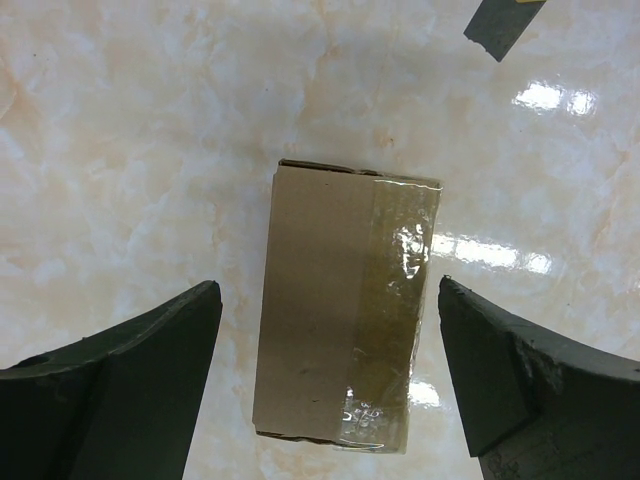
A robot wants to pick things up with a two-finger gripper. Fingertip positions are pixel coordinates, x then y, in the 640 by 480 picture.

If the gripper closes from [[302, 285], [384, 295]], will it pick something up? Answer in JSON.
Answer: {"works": false, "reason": "too_narrow"}

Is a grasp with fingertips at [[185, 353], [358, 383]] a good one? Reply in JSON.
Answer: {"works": false, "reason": "finger_hits_object"}

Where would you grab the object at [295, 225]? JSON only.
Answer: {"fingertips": [[251, 286], [435, 308]]}

